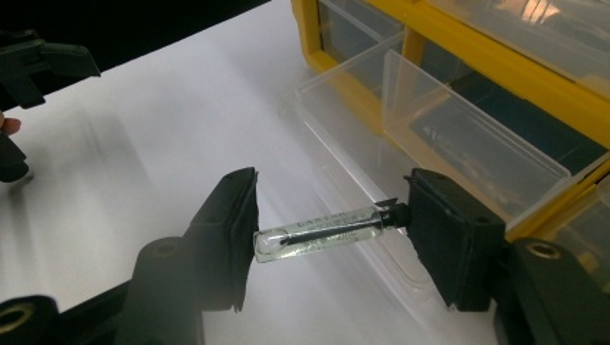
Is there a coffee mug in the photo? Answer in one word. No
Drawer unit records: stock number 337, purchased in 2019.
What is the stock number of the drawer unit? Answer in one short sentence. The stock number of the drawer unit is 337.
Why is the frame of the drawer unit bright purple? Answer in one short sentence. The frame of the drawer unit is yellow, not purple.
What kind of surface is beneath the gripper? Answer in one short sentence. It is a plain white surface, like a tabletop.
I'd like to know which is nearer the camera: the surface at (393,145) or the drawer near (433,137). drawer near (433,137)
